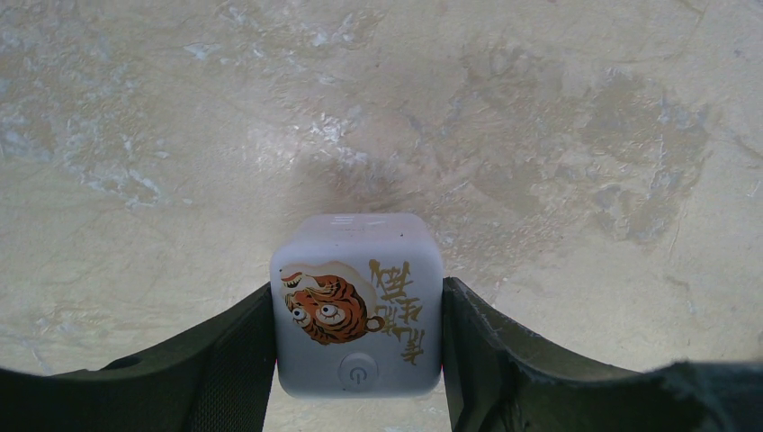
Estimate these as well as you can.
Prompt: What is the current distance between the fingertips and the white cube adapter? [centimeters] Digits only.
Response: 2.9

